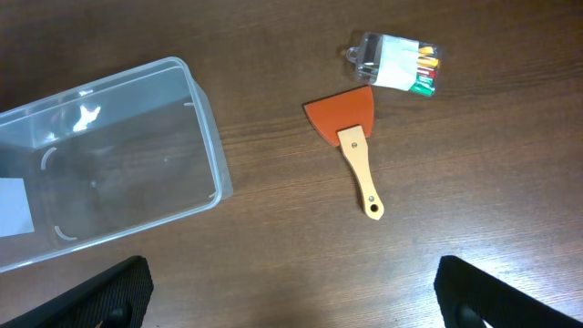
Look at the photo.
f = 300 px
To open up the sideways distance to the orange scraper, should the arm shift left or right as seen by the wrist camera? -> left
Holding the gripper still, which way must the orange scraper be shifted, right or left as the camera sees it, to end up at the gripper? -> left
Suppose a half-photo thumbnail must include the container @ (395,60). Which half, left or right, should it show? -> right
